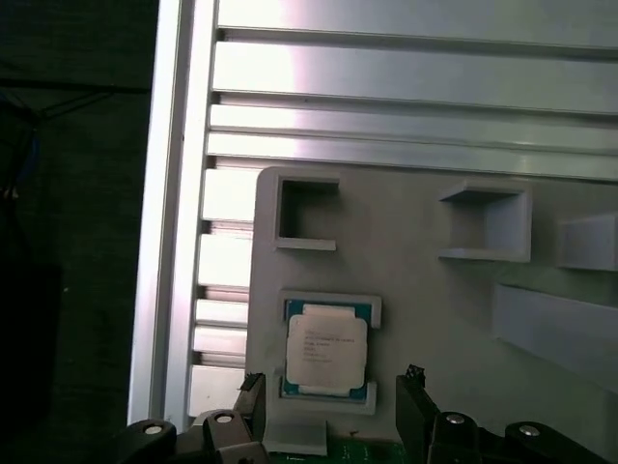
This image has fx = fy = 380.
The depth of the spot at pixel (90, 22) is 110.4 cm.
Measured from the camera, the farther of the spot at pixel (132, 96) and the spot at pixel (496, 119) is the spot at pixel (132, 96).
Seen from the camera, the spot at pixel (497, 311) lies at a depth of 21.8 cm.
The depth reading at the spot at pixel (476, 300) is 22.1 cm.
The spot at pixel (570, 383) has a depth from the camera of 21.9 cm.
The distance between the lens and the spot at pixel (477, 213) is 22.1 cm.
